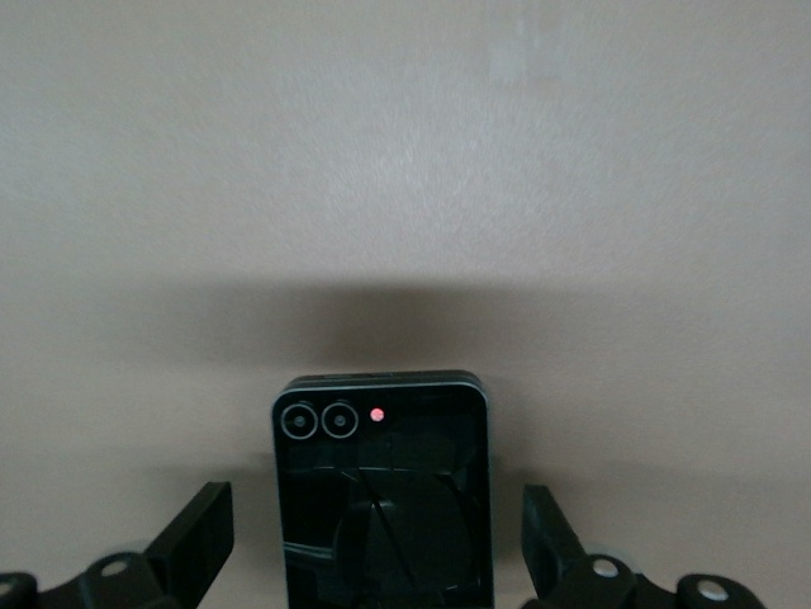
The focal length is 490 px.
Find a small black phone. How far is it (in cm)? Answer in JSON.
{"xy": [383, 495], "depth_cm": 14.3}
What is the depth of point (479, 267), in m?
0.163
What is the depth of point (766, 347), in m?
0.166
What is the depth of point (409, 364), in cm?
16.9
